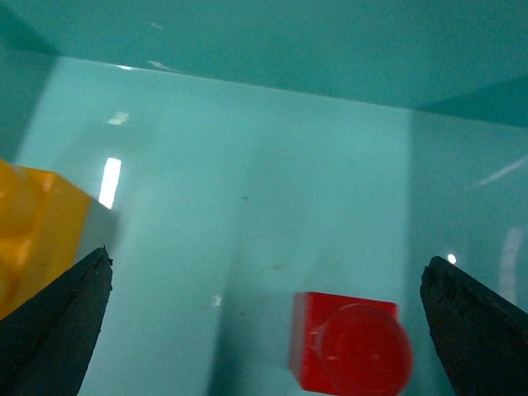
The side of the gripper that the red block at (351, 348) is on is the right.
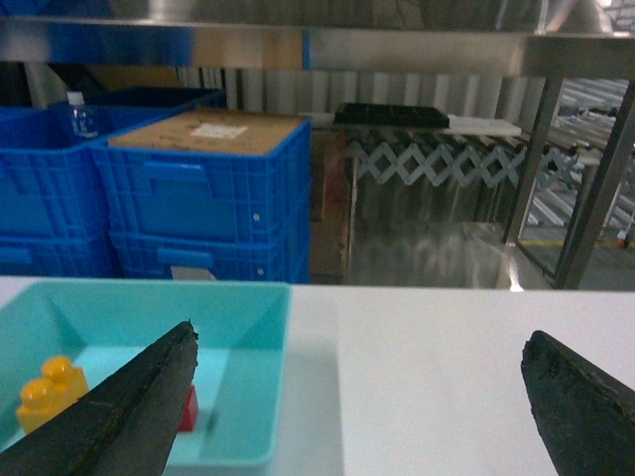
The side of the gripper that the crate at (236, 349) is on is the left.
